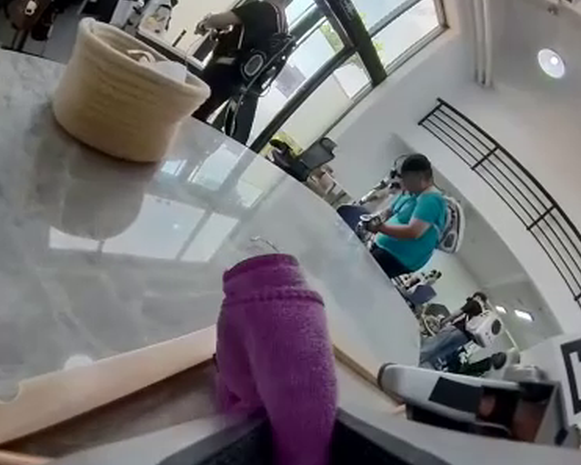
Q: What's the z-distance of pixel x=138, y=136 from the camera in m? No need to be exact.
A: 0.2 m
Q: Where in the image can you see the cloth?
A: x=276, y=359
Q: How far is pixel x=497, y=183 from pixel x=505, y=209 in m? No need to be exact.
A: 0.5 m
